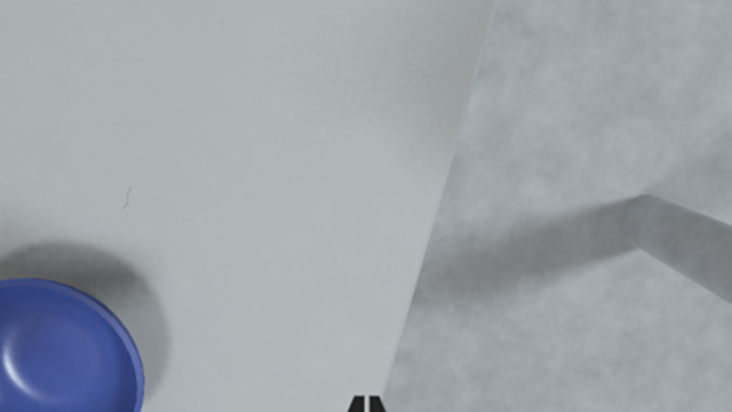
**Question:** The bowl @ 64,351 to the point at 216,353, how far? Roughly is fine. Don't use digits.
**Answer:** seventy-three millimetres

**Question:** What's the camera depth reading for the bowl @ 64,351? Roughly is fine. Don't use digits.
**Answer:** two hundred sixty-eight millimetres

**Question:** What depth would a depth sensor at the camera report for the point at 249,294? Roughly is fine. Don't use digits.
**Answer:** two hundred sixty-five millimetres

